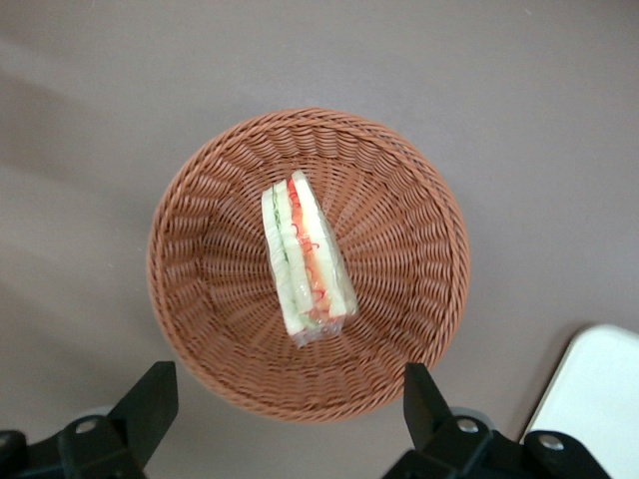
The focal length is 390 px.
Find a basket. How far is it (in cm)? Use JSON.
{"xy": [200, 299], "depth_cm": 39.4}
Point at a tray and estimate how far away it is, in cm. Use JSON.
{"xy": [594, 400], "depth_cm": 42.8}
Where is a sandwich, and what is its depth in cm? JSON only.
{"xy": [305, 259], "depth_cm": 30.1}
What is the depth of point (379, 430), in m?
0.44
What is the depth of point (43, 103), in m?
0.38
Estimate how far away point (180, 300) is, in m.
0.37
